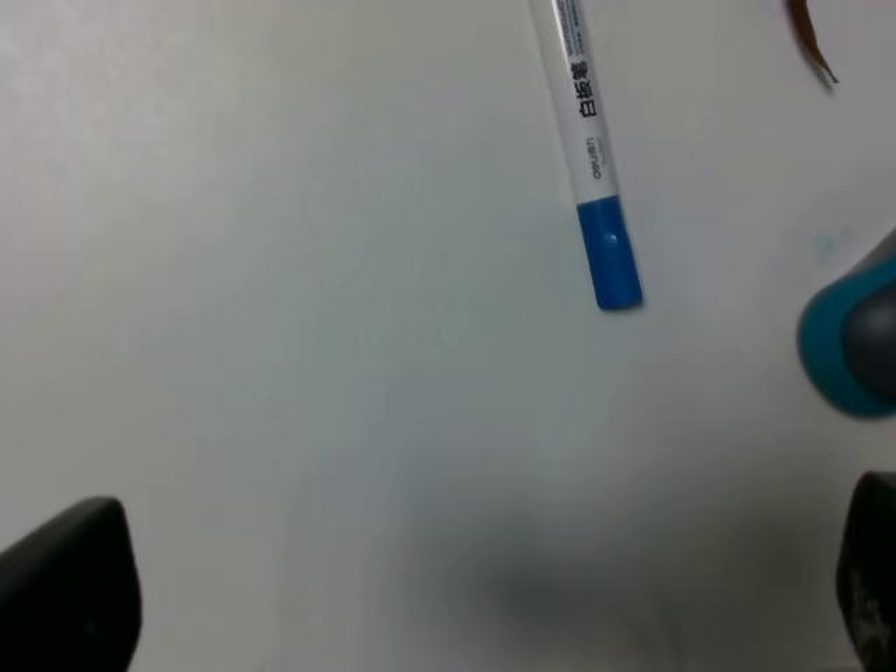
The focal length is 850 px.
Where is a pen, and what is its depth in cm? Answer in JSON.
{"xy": [562, 31], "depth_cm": 28.6}
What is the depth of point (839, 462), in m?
0.325
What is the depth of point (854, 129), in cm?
31.3
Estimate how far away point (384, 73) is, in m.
0.295
